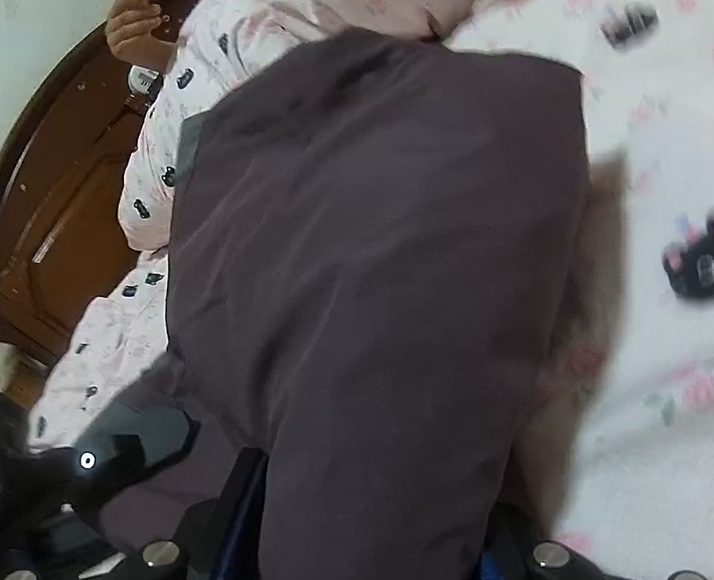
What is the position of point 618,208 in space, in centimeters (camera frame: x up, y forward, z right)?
(3.0, 15.3, 9.1)

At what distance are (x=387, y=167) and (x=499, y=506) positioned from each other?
0.286 feet

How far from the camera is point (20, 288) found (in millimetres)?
1103

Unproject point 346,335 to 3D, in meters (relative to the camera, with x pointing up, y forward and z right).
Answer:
(-0.009, 0.101, -0.002)

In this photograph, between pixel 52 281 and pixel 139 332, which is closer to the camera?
pixel 139 332

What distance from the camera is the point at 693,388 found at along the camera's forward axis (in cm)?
9.8

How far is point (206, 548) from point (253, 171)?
0.11m

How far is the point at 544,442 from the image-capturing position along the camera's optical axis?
121 mm

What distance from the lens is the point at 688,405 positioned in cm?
9.6

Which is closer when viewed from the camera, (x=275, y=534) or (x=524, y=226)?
(x=275, y=534)

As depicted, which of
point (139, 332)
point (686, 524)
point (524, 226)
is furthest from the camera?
point (139, 332)

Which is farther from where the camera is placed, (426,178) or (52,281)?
(52,281)

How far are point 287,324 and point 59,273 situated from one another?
1.32 m

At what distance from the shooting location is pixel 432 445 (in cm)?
9.1

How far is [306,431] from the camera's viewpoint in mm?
96

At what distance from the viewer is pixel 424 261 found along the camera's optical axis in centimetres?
10.7

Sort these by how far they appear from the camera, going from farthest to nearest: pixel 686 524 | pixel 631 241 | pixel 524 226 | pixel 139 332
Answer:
pixel 139 332 → pixel 631 241 → pixel 524 226 → pixel 686 524

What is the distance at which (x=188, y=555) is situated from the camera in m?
0.07

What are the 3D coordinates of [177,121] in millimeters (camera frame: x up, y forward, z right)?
(243, 635, -253)

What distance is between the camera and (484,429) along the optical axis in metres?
0.09

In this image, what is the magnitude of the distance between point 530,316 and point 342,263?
0.04 metres

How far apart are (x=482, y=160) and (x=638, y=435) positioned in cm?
8.0

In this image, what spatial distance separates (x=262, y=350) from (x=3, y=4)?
1.75 meters
